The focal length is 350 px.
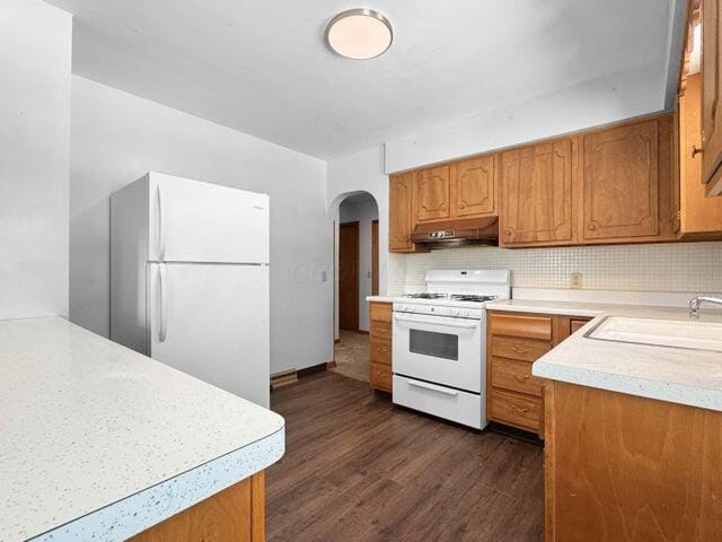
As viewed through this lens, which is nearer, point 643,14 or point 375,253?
point 643,14

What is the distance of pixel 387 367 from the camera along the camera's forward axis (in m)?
2.97

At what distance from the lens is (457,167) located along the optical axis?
291 centimetres

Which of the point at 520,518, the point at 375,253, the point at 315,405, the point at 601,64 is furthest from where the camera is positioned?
the point at 375,253

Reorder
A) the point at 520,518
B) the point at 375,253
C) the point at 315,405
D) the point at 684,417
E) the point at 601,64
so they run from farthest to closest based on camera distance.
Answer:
the point at 375,253 → the point at 315,405 → the point at 601,64 → the point at 520,518 → the point at 684,417

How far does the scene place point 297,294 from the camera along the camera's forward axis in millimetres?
3549

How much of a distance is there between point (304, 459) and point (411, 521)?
0.74m

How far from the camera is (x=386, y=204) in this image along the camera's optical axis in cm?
340

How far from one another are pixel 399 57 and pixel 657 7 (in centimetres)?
121

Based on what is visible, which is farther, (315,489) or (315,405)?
(315,405)

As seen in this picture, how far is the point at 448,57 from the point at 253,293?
1836 mm

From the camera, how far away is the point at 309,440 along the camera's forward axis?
2252 mm

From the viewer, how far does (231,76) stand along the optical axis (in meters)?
2.18

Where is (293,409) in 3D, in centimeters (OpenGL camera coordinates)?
(-53, -110, -276)

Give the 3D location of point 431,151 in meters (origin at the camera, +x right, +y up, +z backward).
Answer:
(0.61, 1.02, -2.99)

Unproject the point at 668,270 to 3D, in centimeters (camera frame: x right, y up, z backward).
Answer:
(197, 0, -223)

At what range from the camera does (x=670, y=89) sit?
185 centimetres

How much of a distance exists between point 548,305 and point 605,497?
165cm

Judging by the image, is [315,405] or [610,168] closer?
[610,168]

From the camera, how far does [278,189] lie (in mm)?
3379

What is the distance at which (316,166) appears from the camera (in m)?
3.79

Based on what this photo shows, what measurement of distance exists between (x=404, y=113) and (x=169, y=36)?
1.61 meters

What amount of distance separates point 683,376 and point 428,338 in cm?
190
